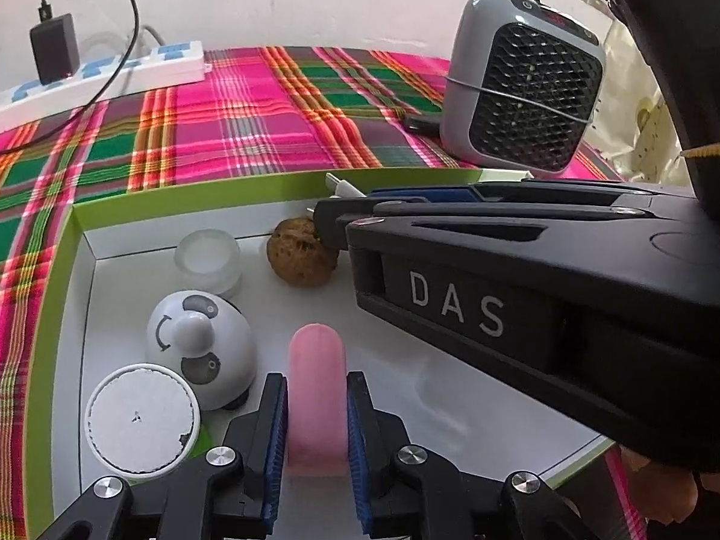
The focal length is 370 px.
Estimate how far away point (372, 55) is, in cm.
40.0
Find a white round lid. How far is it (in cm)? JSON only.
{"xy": [141, 422], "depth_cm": 8.6}
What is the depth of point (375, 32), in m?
0.424
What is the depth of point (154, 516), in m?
0.062
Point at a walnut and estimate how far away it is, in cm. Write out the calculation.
Pixel: (302, 261)
Edge pixels: (277, 226), (324, 284)
Span in the image = √((324 − 277)² + (284 − 226)²) = 75 px
True span ≈ 3.0 cm
Depth = focal length × true span ÷ span in the image = 370 × 3.0 ÷ 75 = 14.8 cm
